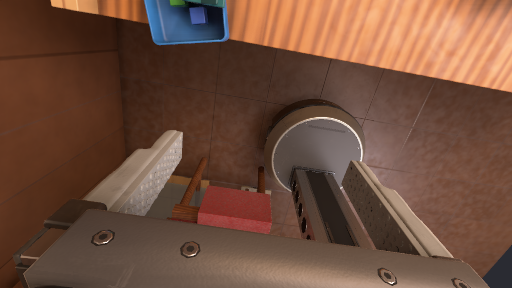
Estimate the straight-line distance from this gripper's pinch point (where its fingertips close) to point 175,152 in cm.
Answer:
5.7

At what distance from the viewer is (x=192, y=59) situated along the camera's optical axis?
1241 millimetres

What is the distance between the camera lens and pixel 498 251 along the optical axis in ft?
5.945

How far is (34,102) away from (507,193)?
2.682 metres

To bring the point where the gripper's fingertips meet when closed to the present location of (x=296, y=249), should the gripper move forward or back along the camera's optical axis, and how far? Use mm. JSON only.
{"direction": "back", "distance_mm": 91}

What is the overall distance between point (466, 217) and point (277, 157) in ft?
5.184

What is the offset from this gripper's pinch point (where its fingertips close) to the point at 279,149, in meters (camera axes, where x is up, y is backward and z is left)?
(-0.018, -1.026, -0.115)

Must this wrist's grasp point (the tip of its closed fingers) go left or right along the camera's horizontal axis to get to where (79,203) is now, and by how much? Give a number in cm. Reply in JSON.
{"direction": "left", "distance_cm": 6.4}

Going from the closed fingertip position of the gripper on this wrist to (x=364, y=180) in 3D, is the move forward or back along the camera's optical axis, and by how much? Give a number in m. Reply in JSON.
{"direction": "back", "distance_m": 0.022}

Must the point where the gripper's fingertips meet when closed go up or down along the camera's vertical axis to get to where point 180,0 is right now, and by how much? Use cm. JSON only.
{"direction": "up", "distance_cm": 23.5}

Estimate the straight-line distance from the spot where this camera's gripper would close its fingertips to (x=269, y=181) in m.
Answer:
1.435

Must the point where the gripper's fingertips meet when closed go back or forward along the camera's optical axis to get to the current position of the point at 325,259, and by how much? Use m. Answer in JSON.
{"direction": "back", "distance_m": 0.092}

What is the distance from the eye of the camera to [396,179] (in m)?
1.544

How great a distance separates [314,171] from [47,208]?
47.19 inches

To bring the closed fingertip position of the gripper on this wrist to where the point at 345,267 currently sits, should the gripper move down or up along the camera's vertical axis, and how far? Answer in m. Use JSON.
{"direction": "down", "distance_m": 0.022}

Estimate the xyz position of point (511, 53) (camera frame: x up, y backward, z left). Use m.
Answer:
(0.163, -0.410, -0.459)

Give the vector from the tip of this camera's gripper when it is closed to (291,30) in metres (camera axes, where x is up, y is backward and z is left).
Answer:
(0.208, -0.246, -0.056)

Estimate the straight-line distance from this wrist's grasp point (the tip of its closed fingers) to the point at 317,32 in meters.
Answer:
0.337

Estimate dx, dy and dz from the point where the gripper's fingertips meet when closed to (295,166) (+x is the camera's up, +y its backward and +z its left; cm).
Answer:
(-11.0, -105.9, -20.3)

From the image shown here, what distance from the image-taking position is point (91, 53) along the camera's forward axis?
103.3cm
